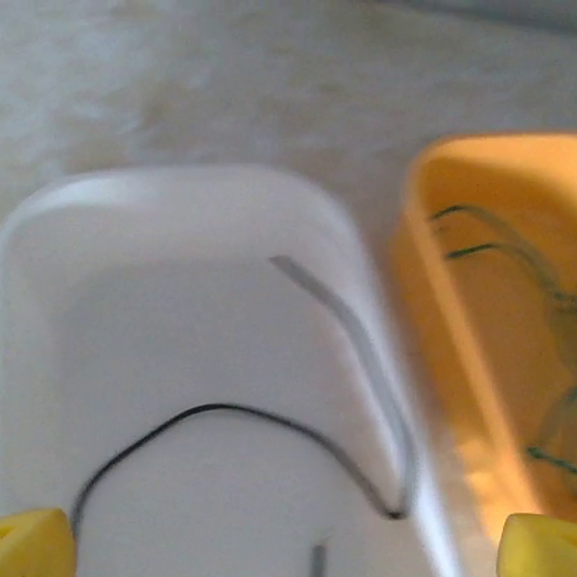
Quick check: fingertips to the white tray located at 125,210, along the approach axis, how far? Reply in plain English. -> The along-axis distance from the fingertips to the white tray located at 125,210 works out to 0.196 m.
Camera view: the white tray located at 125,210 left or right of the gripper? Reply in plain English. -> With respect to the fingers, the white tray located at 125,210 is located on the left.
